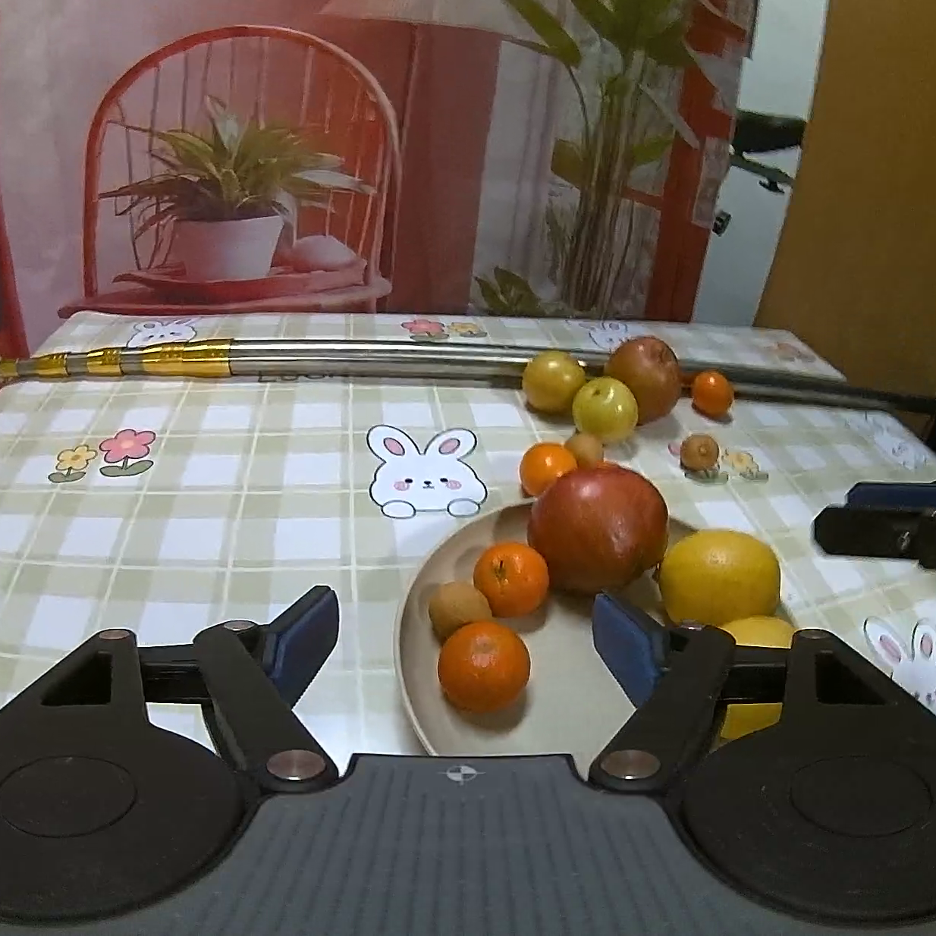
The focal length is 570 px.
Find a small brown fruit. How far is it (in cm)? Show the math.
Location: (455, 605)
Opposite edges: (430, 619), (482, 594)
Apparent span = √((482 − 430)² + (619 − 594)²) = 58 px
Actual span ≈ 2.4 cm
Distance = focal length × actual span / apparent span = 570 × 2.4 / 58 = 23.6 cm
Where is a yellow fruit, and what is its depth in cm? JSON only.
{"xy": [720, 574], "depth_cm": 21.6}
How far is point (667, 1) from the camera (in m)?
0.522
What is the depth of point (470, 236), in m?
0.678
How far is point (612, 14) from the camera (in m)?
0.527
